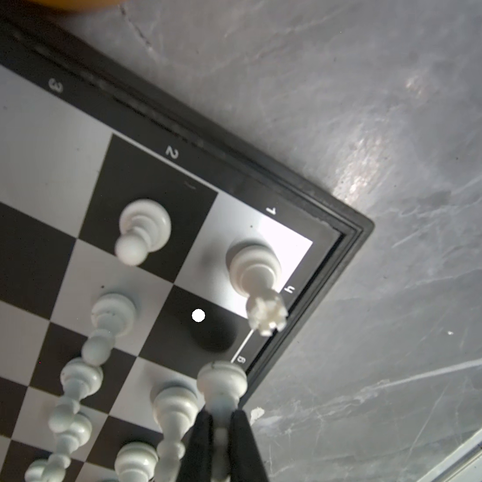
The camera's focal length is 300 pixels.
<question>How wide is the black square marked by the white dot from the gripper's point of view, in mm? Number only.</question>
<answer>34</answer>
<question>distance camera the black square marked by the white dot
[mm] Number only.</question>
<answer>113</answer>
